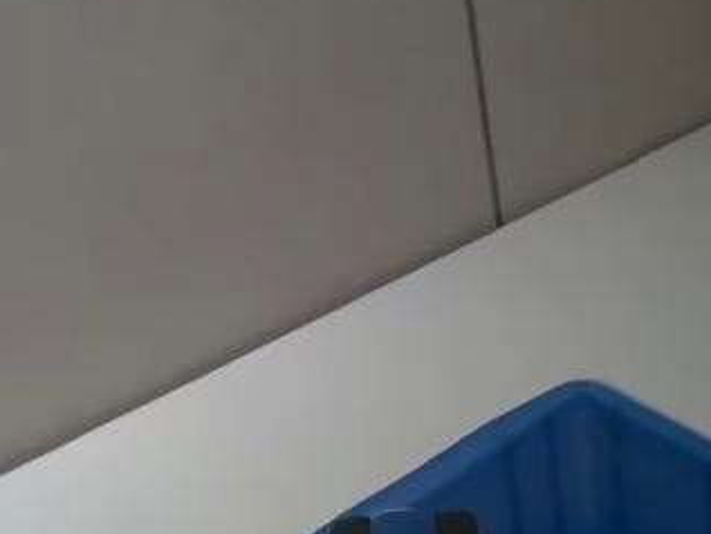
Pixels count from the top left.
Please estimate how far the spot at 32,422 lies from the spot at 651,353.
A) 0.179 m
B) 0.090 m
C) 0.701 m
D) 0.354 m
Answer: D
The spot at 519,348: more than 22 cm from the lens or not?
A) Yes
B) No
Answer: A
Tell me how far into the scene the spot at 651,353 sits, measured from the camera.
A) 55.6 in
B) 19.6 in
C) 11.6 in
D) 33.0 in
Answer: B
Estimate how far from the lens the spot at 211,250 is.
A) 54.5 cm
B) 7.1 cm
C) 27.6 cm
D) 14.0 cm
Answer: A
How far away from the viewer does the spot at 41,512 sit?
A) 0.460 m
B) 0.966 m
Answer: A
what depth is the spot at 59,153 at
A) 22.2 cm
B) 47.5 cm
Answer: B
